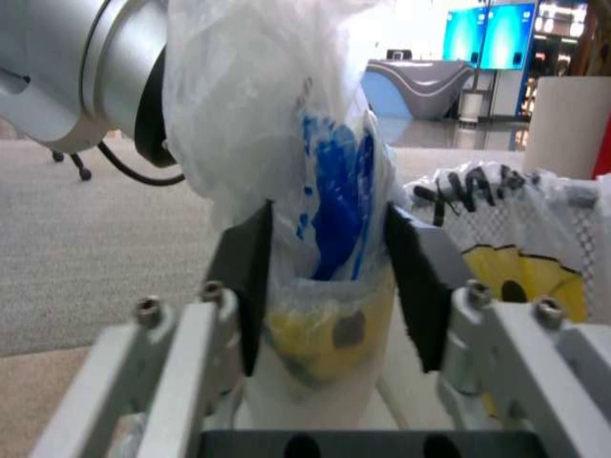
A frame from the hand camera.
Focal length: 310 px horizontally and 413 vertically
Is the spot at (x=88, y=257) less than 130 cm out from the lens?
Yes

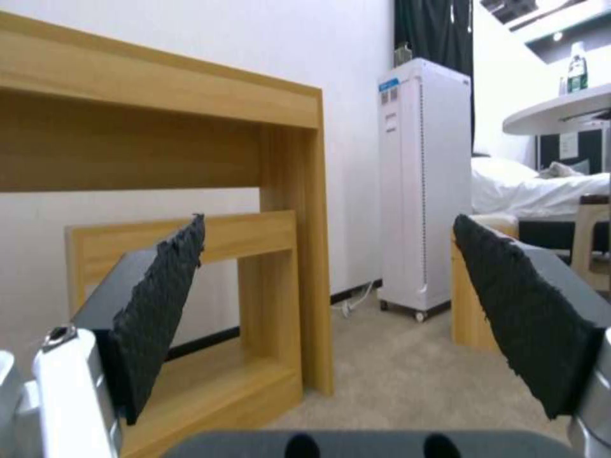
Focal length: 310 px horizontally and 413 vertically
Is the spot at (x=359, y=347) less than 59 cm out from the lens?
No

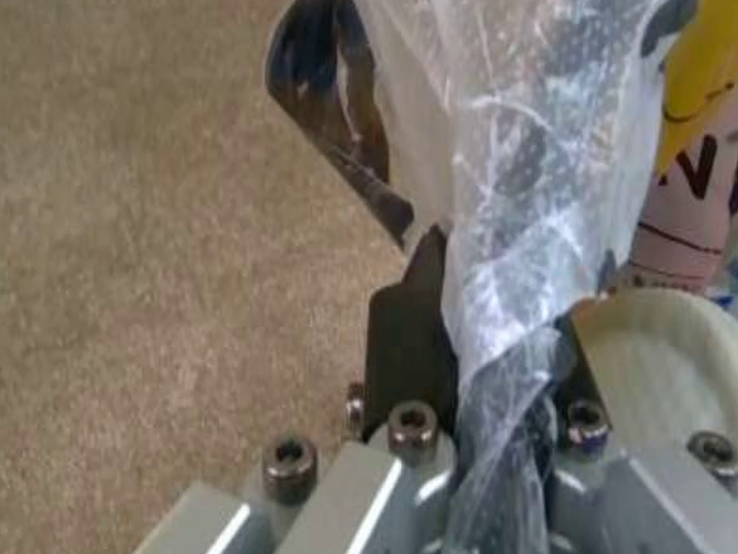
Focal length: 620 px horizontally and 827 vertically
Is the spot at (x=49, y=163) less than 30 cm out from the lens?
No

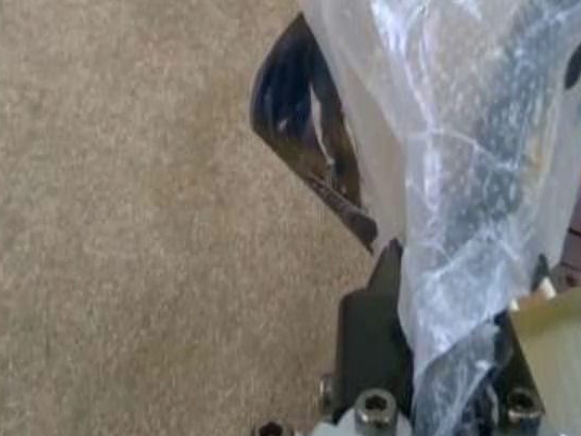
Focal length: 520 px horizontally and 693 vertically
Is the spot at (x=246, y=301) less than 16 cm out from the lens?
No

